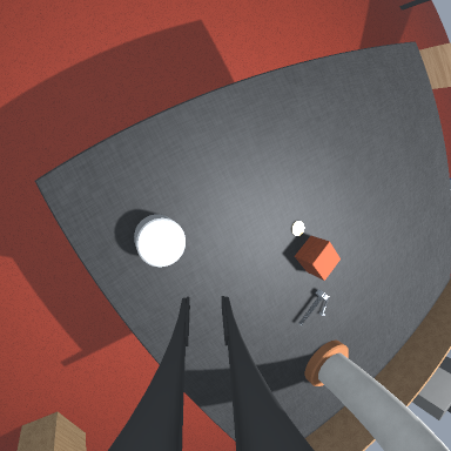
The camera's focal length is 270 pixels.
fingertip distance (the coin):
23.3cm
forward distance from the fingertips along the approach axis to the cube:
15.5cm
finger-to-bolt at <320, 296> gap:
28.5cm
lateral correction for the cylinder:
Left: 4.0cm
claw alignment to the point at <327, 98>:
Right: 16.9cm, up: 10.9cm
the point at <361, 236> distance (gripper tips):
35.1cm
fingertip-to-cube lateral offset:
Right: 13.6cm
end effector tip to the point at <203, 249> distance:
16.4cm
